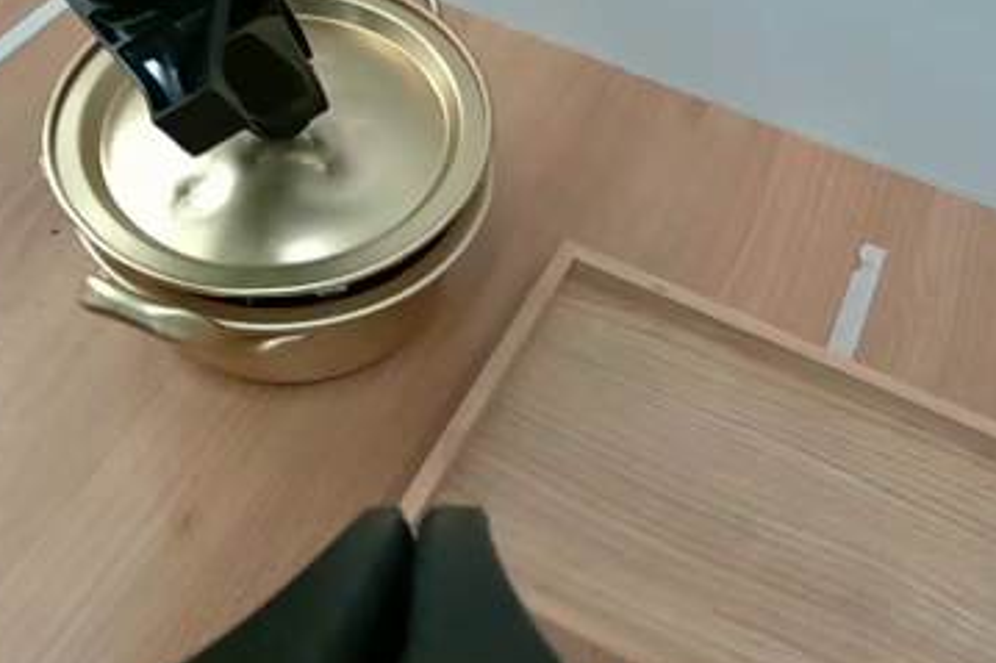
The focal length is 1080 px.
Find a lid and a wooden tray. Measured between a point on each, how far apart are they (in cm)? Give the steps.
Lid: at (253, 217), depth ≈ 40.3 cm
Wooden tray: at (872, 583), depth ≈ 40.3 cm
Difference across the image ≈ 27.0 cm
Depth difference = 40.3 - 40.3 = 0.0 cm
Total distance = sqrt(difference across the image^2 + depth difference^2) = sqrt(27.0^2 + 0.0^2) = 27.0 cm
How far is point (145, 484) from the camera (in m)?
0.410
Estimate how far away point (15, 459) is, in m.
0.411
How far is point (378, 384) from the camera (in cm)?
44.8
